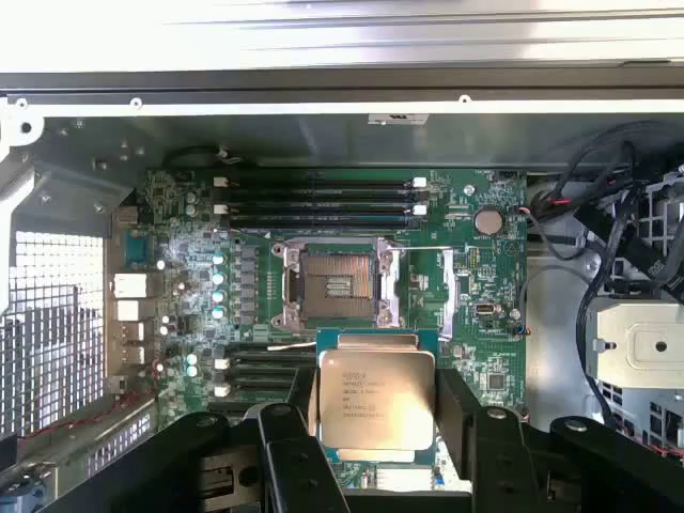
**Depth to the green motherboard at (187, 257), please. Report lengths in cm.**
32.9

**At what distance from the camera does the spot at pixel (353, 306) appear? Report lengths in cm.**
31.6

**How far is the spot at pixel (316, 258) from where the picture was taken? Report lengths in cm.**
31.8

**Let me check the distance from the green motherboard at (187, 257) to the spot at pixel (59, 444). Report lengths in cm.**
14.7

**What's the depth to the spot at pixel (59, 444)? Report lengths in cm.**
24.1

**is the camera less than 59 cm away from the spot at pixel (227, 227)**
Yes.

